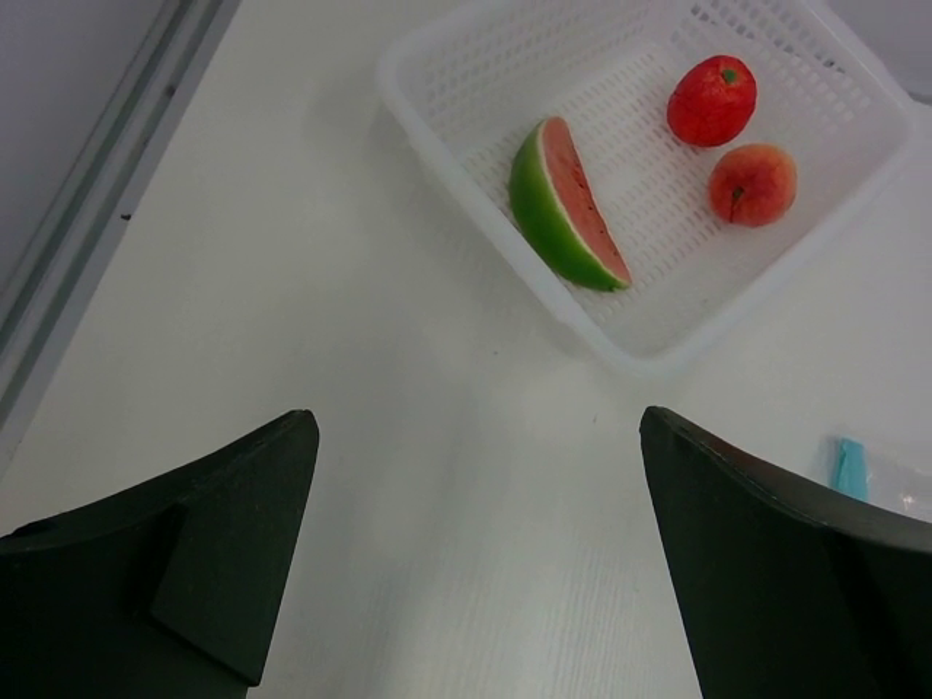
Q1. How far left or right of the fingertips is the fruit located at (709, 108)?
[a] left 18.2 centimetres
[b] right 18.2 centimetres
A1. b

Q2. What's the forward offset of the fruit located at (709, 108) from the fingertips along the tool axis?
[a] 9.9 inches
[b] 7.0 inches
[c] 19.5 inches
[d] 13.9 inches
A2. d

